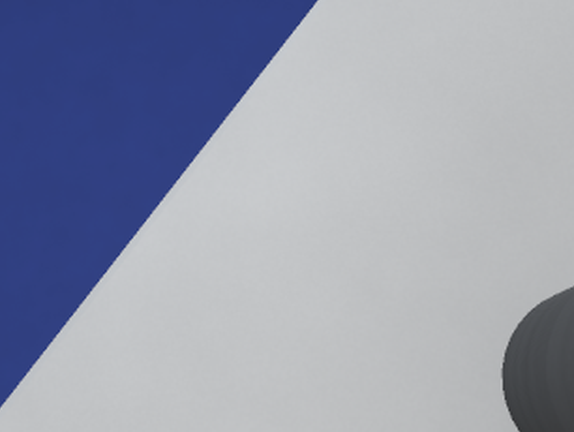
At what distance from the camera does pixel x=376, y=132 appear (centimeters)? 13.0
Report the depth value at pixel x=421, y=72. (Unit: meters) 0.134
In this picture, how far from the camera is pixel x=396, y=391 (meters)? 0.117
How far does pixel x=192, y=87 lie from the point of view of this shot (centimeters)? 104.7
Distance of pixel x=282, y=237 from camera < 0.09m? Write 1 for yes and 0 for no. 0
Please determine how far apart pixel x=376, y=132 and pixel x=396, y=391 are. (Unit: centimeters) 4.7
